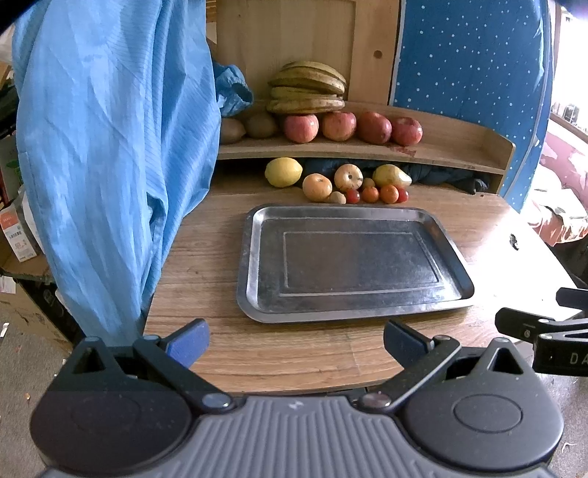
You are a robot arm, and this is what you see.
camera proximity the spot at pixel [153, 264] vs the spot at pixel [79, 191]: The spot at pixel [79, 191]
depth to the spot at pixel [503, 347]: 7 centimeters
the spot at pixel [384, 364] range from camera: 24 centimeters
the spot at pixel [200, 220] camera range: 41 centimeters
the spot at pixel [375, 314] observed depth: 27 centimeters
